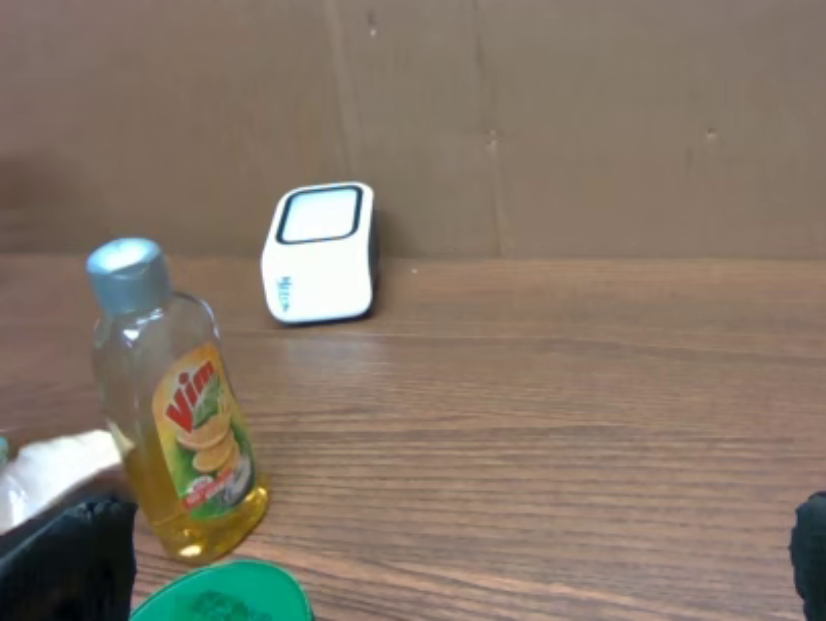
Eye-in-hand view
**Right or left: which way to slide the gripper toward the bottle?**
left

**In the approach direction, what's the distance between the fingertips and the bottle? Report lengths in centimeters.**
17.9

